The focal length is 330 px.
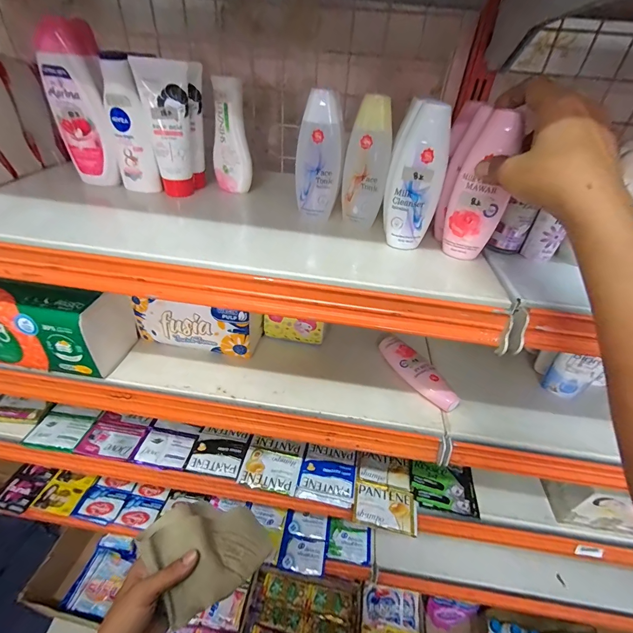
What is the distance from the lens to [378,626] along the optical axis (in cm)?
99.2

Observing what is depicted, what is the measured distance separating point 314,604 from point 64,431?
2.875 feet

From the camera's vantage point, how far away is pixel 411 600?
1.055m

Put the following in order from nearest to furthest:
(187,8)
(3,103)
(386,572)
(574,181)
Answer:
1. (574,181)
2. (3,103)
3. (187,8)
4. (386,572)

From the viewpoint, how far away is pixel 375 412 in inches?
16.79

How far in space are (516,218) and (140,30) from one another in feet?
2.041

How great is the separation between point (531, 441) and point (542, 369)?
0.472 feet

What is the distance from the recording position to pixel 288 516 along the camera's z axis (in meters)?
0.765

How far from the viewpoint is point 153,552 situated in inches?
13.53

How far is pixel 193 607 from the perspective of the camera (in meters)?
0.335

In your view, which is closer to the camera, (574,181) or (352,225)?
(574,181)

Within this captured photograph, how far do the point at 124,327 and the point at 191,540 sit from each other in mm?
291

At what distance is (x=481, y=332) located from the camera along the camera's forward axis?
300 mm

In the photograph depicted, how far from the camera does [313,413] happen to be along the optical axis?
1.388 ft

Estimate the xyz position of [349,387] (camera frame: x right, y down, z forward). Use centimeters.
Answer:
(4.6, 9.9, 45.4)

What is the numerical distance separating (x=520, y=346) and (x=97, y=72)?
1.738 feet

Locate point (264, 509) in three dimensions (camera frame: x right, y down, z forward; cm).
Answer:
(-12.5, 46.4, 78.5)

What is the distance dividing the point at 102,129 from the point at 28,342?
11.06 inches

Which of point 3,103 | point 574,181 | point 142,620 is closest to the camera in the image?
point 574,181

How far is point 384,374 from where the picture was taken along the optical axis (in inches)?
20.47

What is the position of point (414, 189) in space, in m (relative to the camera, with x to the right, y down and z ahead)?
(0.097, -0.126, 0.324)

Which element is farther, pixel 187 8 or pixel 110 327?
pixel 187 8

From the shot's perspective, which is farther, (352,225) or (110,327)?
(110,327)
